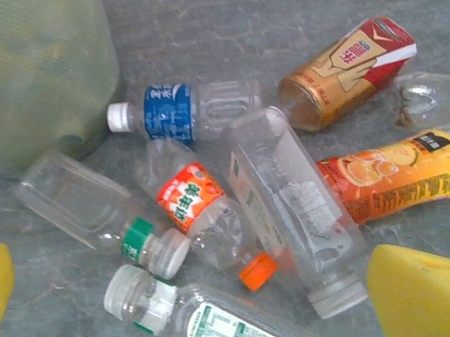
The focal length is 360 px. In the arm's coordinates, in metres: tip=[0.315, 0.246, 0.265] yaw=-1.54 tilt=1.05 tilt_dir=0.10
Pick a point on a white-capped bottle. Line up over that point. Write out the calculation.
White-capped bottle: at (194, 318)
Going straight down, the gripper lands at: (222, 326)
Gap right in the image: about -0.020 m
Gap up in the image: about 0.006 m
Image right, in the arm's axes = (cos(yaw), sin(yaw)) = (cos(-1.54), sin(-1.54)) = (0.031, -1.000)
Image up, in the arm's axes = (-sin(yaw), cos(yaw)) = (1.000, 0.031)
Move = gap right * image right + gap up * image up = -0.020 * (0.031, -1.000) + 0.006 * (1.000, 0.031) = (0.005, 0.020) m
New position = tip + move = (0.315, 0.246) + (0.005, 0.020) = (0.320, 0.266) m
Length of the move = sqrt(0.005^2 + 0.020^2) = 0.021 m
Lined up already (within 0.02 m)? 0.021 >= 0.02, so no
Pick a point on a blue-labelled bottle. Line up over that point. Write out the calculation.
Blue-labelled bottle: at (172, 111)
Going straight down, the gripper lands at: (222, 326)
Gap right in the image: about -0.039 m
Gap up in the image: about 0.185 m
Image right, in the arm's axes = (cos(yaw), sin(yaw)) = (cos(-1.54), sin(-1.54)) = (0.031, -1.000)
Image up, in the arm's axes = (-sin(yaw), cos(yaw)) = (1.000, 0.031)
Move = gap right * image right + gap up * image up = -0.039 * (0.031, -1.000) + 0.185 * (1.000, 0.031) = (0.184, 0.045) m
New position = tip + move = (0.315, 0.246) + (0.184, 0.045) = (0.499, 0.291) m
Length of the move = sqrt(0.184^2 + 0.045^2) = 0.189 m
Lined up already (within 0.02 m)? 0.189 >= 0.02, so no
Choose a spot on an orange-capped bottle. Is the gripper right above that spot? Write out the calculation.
Orange-capped bottle: at (219, 227)
Going straight down, the gripper lands at: (222, 326)
Gap right in the image: about 0.001 m
Gap up in the image: about 0.072 m
Image right, in the arm's axes = (cos(yaw), sin(yaw)) = (cos(-1.54), sin(-1.54)) = (0.031, -1.000)
Image up, in the arm's axes = (-sin(yaw), cos(yaw)) = (1.000, 0.031)
Move = gap right * image right + gap up * image up = 0.001 * (0.031, -1.000) + 0.072 * (1.000, 0.031) = (0.072, 0.001) m
New position = tip + move = (0.315, 0.246) + (0.072, 0.001) = (0.387, 0.247) m
Length of the move = sqrt(0.072^2 + 0.001^2) = 0.072 m
Lined up (within 0.02 m)? 0.072 >= 0.02, so no
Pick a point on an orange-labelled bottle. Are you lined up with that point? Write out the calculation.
Orange-labelled bottle: at (190, 196)
Going straight down, the gripper lands at: (222, 326)
Gap right in the image: about -0.023 m
Gap up in the image: about 0.098 m
Image right, in the arm's axes = (cos(yaw), sin(yaw)) = (cos(-1.54), sin(-1.54)) = (0.031, -1.000)
Image up, in the arm's axes = (-sin(yaw), cos(yaw)) = (1.000, 0.031)
Move = gap right * image right + gap up * image up = -0.023 * (0.031, -1.000) + 0.098 * (1.000, 0.031) = (0.097, 0.026) m
New position = tip + move = (0.315, 0.246) + (0.097, 0.026) = (0.412, 0.272) m
Length of the move = sqrt(0.097^2 + 0.026^2) = 0.100 m
Lined up (within 0.02 m)? 0.100 >= 0.02, so no
